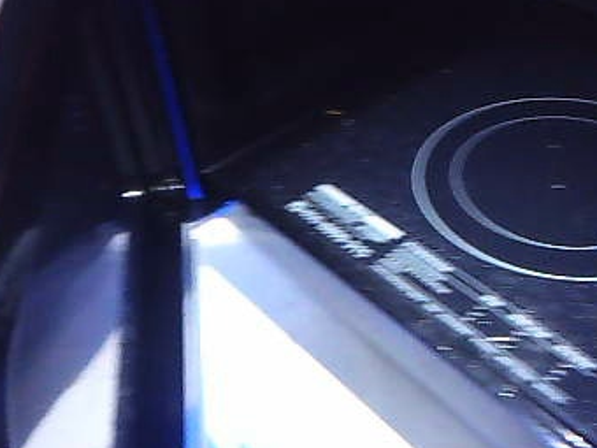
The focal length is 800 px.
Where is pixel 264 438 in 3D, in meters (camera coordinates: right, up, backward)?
(-0.017, -0.108, -0.417)

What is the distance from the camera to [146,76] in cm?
42.0

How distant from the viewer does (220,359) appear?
450 mm

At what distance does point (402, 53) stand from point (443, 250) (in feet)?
0.592

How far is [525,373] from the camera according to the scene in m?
0.346

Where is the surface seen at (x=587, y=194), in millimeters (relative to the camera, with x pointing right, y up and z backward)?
(155, 16, -421)

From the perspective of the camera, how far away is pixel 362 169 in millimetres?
461

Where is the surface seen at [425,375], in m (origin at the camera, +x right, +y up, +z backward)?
(0.059, -0.069, -0.372)

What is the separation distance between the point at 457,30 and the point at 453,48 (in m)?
0.024

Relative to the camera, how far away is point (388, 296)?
15.38 inches

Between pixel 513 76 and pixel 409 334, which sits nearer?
pixel 409 334

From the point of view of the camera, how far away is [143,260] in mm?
486

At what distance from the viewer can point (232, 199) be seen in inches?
18.28

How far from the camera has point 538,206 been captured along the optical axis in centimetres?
41.9

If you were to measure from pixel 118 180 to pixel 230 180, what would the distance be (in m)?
0.063

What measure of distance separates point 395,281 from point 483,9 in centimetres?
27.4

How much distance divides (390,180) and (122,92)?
154mm

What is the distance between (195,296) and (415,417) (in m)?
0.154

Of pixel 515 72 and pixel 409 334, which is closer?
pixel 409 334

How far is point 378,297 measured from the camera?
1.284ft
